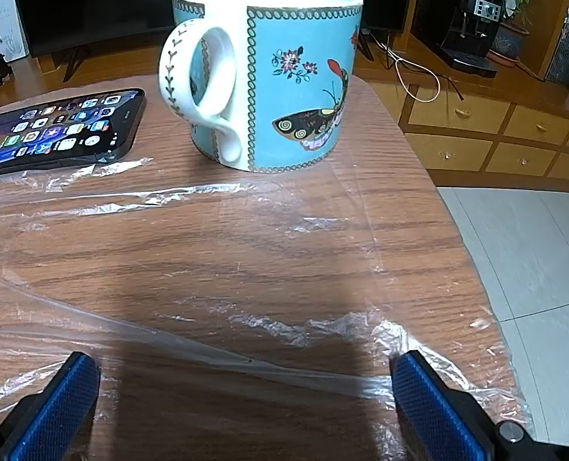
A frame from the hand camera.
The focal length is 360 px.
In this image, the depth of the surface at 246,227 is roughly 6 in.
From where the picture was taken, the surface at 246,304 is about 5 in away.
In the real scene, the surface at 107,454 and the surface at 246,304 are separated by 3 in, point to point.
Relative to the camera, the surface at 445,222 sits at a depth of 6 in.
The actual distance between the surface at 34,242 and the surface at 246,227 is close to 4 in.
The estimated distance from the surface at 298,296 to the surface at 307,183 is 2 in.
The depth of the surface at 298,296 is 5 in.
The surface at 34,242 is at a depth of 5 in.
